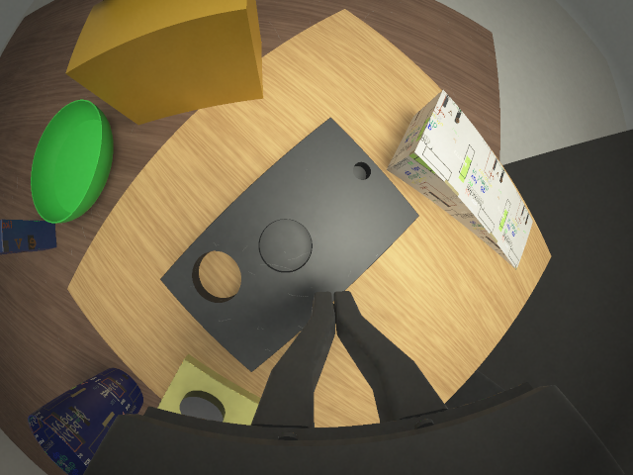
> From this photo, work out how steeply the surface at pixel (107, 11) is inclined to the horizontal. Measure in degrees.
roughly 0 deg
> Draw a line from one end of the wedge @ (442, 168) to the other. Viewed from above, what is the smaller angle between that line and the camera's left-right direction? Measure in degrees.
roughly 30 deg
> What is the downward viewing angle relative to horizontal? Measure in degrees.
roughly 84 deg
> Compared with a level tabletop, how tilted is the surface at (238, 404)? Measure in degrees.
roughly 0 deg
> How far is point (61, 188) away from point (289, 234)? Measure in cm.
roughly 22.8 cm
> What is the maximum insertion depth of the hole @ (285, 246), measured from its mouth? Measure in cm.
roughly 0.6 cm
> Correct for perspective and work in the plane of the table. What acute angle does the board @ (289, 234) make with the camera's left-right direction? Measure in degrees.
roughly 43 deg
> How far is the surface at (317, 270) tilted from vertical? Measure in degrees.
roughly 90 deg
